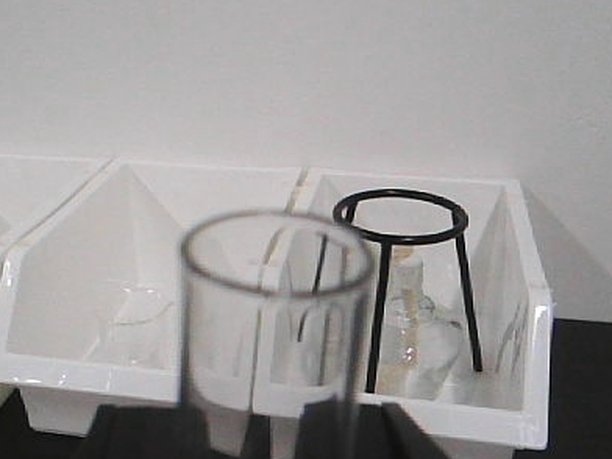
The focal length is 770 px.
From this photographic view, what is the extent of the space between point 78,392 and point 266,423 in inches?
14.52

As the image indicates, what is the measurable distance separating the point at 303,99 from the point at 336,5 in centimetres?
7.1

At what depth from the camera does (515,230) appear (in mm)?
507

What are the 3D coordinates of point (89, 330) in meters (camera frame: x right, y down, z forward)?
(-0.158, 0.074, 0.554)

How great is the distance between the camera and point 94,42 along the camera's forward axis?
1.946 ft

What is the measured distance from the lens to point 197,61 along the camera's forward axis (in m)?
0.59

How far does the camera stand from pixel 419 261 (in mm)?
487

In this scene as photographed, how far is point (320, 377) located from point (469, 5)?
19.49 inches

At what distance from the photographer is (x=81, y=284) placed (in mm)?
540

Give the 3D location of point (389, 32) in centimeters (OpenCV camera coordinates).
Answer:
(5.9, -14.0, 56.2)

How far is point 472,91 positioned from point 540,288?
0.19 meters

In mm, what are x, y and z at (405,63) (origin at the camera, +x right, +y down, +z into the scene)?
(71, -120, 569)

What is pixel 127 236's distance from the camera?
0.62 m

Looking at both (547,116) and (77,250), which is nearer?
(77,250)

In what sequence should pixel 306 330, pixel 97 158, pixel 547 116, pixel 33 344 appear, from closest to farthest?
1. pixel 306 330
2. pixel 33 344
3. pixel 547 116
4. pixel 97 158

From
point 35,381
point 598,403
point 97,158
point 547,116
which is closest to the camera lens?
point 35,381

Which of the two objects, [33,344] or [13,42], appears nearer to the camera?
[33,344]

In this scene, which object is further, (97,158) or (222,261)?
(97,158)

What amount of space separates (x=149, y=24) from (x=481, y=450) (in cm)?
38.2

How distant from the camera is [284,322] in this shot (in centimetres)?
9.6

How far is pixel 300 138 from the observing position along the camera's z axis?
60.2 cm

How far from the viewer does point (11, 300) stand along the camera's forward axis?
0.45m

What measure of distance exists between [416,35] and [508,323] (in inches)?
8.48
